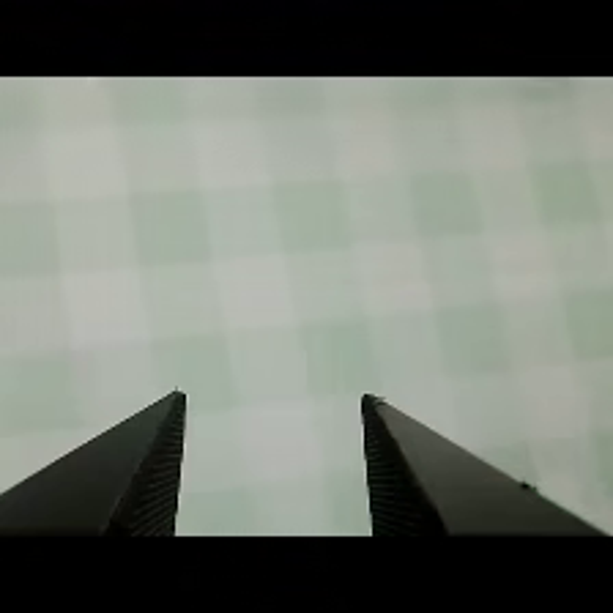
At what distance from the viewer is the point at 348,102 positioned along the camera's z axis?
1.224ft

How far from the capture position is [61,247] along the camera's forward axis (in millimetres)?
338

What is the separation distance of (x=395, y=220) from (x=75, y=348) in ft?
0.61

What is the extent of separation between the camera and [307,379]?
34.6 cm

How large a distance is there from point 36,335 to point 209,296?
8.8 centimetres

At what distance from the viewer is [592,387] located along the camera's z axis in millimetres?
368

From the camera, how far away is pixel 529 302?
1.217 ft

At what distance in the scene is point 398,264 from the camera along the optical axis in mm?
364

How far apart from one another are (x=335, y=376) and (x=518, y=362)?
0.342 feet

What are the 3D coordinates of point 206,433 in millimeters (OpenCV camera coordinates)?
(-40, 59, 334)

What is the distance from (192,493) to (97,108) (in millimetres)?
209

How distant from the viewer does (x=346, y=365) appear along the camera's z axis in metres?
0.35

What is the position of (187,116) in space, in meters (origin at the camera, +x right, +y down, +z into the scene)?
(-0.053, -0.109, 0.358)

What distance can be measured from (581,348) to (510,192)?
98 millimetres

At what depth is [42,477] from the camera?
0.08 m

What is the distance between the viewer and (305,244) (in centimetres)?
35.8

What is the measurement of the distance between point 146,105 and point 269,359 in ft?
0.50

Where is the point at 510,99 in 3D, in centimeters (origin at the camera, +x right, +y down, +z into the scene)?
(13.3, -12.9, 38.8)
